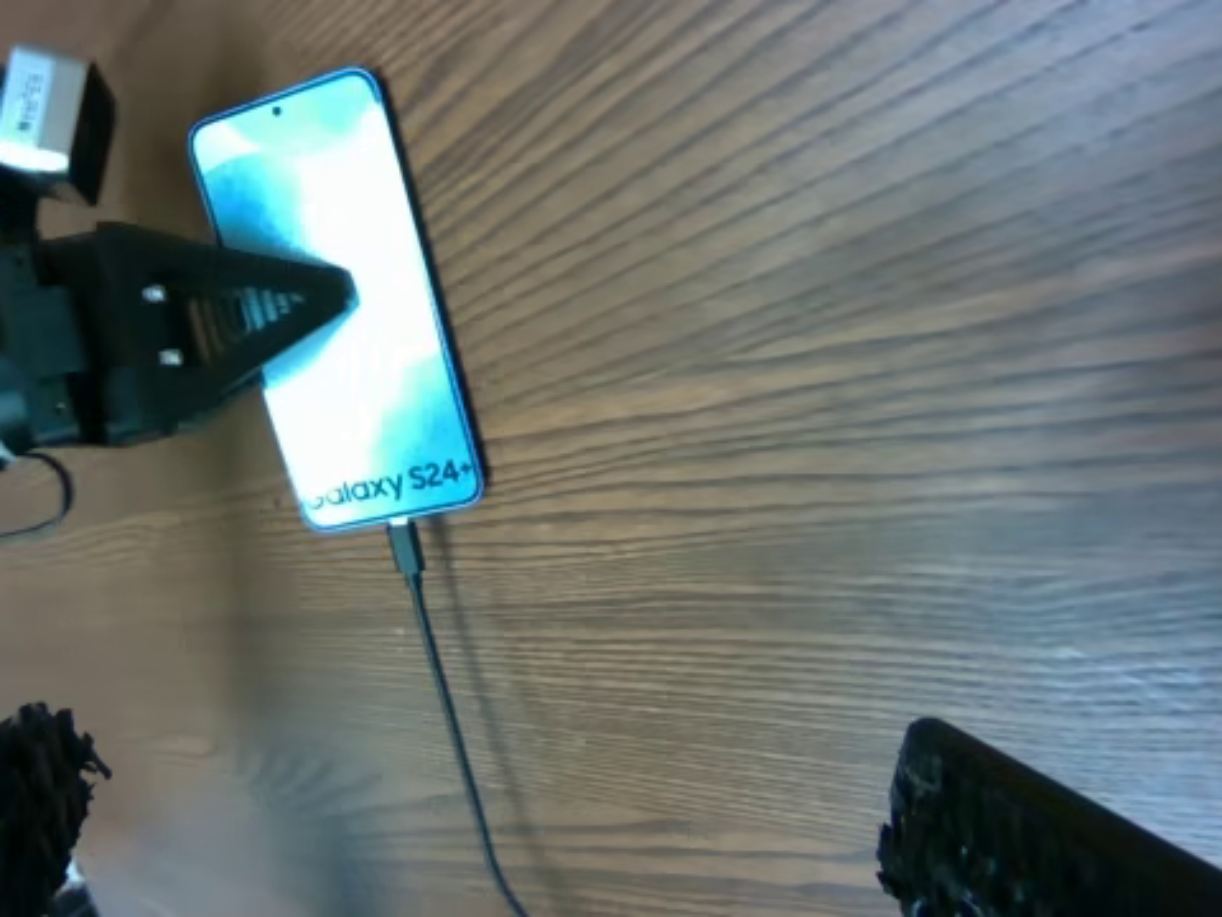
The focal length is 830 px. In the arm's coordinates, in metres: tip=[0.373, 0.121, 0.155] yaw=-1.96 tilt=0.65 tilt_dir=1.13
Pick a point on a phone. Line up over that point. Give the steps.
Phone: pixel (296, 154)
Going straight down, the gripper lands at: (878, 397)
Offset right in the image ≈ -0.206 m
Offset up in the image ≈ 0.054 m
Image right, in the arm's axes = (cos(yaw), sin(yaw)) = (cos(-1.96), sin(-1.96)) = (-0.379, -0.925)
Image up, in the arm's axes = (-sin(yaw), cos(yaw)) = (0.925, -0.379)
Move = offset right × image right + offset up × image up = -0.206 × (-0.379, -0.925) + 0.054 × (0.925, -0.379) = (0.128, 0.170) m
Target = tip + move = (0.373, 0.121) + (0.128, 0.170) = (0.501, 0.291) m
Distance to move = √(0.128² + 0.170²) = 0.213 m
Lined up already (within 0.02 m)? 0.213 ≥ 0.02, so no
